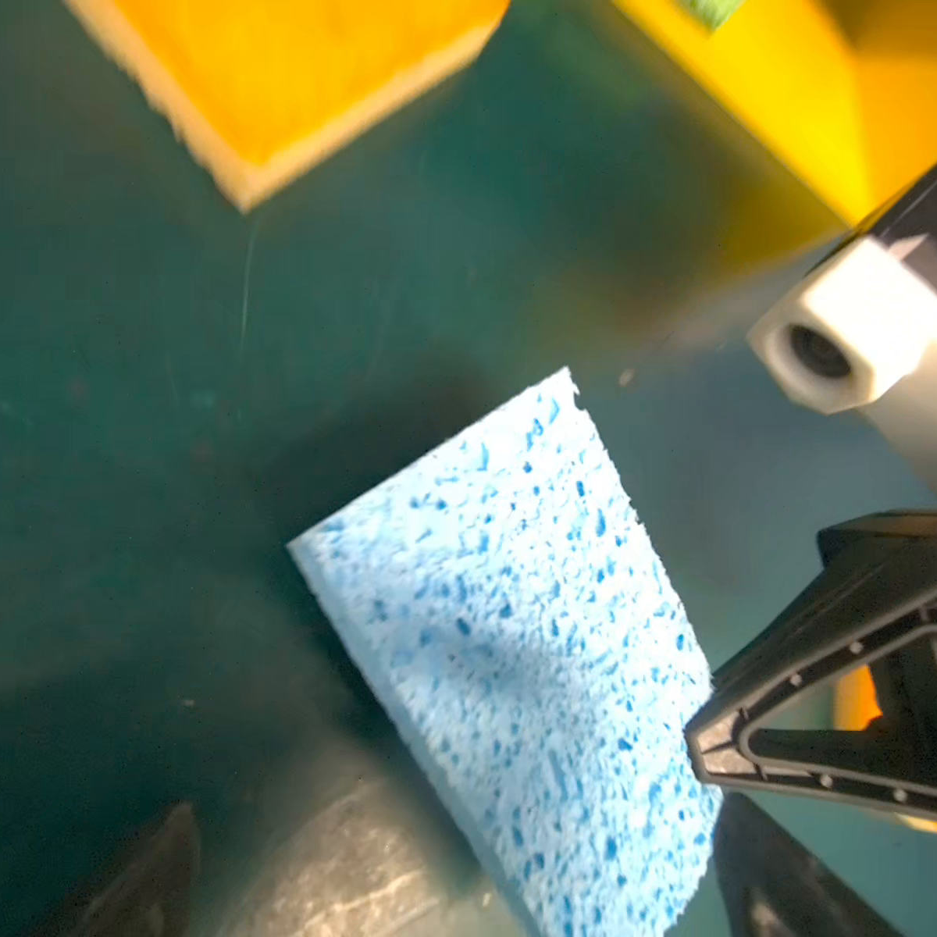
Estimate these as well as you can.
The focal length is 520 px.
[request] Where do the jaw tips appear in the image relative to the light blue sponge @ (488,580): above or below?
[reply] Below
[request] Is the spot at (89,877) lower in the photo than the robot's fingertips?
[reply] Yes
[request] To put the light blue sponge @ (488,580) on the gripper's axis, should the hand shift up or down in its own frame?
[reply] Up
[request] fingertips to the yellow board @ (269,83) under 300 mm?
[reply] Yes
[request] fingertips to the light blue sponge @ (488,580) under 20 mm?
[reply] No
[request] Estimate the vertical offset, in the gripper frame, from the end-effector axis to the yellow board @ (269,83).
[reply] Up 115 mm
